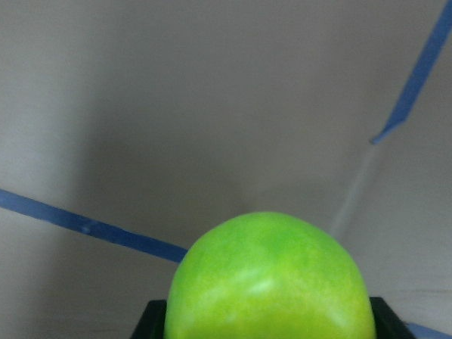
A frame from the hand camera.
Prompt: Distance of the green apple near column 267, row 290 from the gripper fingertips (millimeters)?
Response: approx. 34 millimeters

